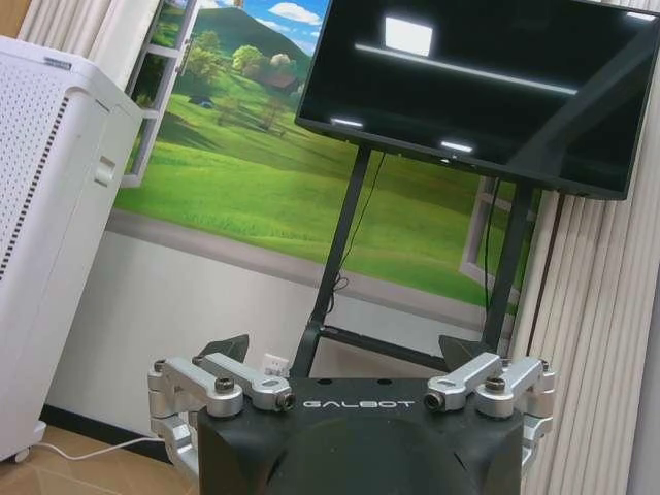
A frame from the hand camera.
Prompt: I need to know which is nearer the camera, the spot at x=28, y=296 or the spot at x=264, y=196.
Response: It's the spot at x=28, y=296.

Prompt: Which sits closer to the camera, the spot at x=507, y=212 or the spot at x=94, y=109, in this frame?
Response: That's the spot at x=94, y=109.

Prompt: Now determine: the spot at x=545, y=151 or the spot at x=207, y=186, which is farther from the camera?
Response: The farther one is the spot at x=207, y=186.

